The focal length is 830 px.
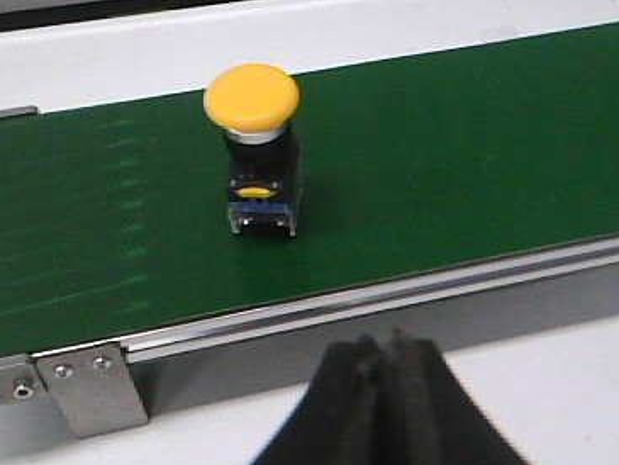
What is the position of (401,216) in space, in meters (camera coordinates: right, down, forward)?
(0.043, -0.008, 0.387)

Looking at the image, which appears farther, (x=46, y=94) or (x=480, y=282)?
(x=46, y=94)

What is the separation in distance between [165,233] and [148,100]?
9.3 centimetres

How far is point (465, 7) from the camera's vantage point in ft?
1.971

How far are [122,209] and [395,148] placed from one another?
135 mm

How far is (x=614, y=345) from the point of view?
0.415 m

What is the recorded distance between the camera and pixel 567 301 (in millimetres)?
434

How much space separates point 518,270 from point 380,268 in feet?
0.210

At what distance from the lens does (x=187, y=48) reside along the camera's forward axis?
0.585m

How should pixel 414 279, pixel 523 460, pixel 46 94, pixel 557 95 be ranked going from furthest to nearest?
pixel 46 94 > pixel 557 95 > pixel 414 279 > pixel 523 460

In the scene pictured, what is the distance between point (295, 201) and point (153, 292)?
0.073 metres

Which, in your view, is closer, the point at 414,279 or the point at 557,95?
the point at 414,279

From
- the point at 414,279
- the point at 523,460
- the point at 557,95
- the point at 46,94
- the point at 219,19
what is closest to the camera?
the point at 523,460

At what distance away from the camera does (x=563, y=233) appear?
37.4 cm

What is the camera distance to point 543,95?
0.433m

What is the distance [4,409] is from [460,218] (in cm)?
23.5

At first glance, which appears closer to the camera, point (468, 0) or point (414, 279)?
point (414, 279)

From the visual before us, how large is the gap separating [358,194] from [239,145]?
0.262 ft

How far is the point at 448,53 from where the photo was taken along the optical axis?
46.0 cm

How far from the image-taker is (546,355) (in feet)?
1.358

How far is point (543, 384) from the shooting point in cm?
40.4

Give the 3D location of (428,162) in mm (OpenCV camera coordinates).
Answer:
(59, -35, 408)

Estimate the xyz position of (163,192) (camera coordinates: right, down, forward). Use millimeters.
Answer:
(-69, -19, 405)
